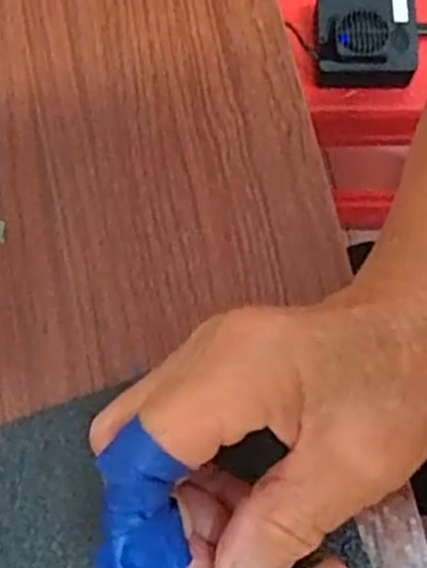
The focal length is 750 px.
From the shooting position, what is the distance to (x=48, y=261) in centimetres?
30.2

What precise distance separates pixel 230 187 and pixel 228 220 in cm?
1.4

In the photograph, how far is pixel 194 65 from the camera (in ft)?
1.04

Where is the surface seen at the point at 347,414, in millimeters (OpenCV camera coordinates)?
(35, 34, 199)

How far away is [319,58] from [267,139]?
28.1 cm

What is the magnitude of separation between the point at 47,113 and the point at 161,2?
0.07 metres

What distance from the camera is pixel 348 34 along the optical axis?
55.3 cm

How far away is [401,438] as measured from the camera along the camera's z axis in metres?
0.20

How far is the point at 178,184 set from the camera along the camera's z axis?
0.31 m

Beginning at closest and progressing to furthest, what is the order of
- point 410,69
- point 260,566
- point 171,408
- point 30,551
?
point 171,408 → point 260,566 → point 30,551 → point 410,69

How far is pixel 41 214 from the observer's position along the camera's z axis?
1.002 ft

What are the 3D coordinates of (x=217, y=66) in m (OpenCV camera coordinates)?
(0.002, -0.094, 0.318)

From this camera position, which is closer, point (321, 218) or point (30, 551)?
point (30, 551)

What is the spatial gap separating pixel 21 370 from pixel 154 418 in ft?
0.38

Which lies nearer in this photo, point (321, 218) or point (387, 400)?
point (387, 400)

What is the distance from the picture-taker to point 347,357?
201mm

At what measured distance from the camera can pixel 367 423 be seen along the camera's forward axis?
0.20m

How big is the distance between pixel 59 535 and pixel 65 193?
13.0cm

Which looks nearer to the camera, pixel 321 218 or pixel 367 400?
pixel 367 400

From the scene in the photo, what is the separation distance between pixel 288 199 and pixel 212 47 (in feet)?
0.25

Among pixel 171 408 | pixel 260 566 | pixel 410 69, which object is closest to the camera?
pixel 171 408

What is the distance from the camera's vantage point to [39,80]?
0.32 meters

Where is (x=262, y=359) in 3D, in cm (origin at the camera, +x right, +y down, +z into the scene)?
(1.2, 1.9, 19.5)
